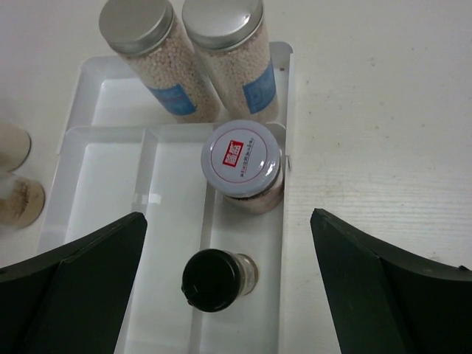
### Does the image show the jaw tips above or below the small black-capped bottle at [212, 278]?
above

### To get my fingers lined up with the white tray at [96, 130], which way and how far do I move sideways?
0.166 metres to the left

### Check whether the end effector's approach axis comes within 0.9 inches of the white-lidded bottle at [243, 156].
no

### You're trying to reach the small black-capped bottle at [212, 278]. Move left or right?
left

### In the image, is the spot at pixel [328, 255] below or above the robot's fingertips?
below

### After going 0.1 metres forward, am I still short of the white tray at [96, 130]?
yes

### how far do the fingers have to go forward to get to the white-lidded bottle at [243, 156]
0.076 metres

